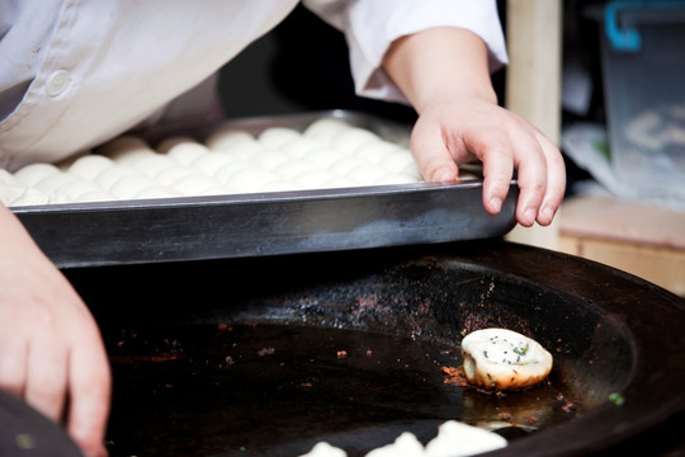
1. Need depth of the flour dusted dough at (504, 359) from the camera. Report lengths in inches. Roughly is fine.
It's 34 inches away.
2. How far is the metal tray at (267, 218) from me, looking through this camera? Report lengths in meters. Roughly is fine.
0.90 meters.
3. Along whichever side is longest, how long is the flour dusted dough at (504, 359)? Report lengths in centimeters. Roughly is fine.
Estimated 6 centimeters.
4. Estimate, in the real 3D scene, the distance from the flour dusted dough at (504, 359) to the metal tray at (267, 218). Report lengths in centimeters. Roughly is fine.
roughly 19 centimeters
